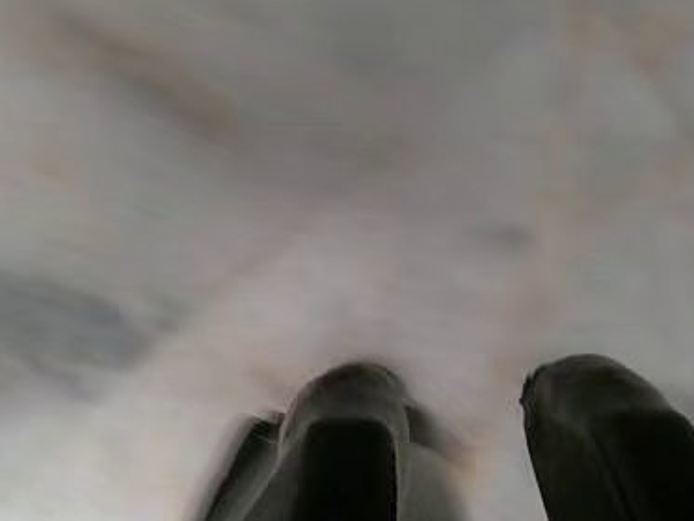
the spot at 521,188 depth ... 62 cm
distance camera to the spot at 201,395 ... 60 cm
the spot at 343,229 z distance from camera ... 61 cm
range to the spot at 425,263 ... 61 cm
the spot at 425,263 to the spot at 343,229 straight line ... 7 cm
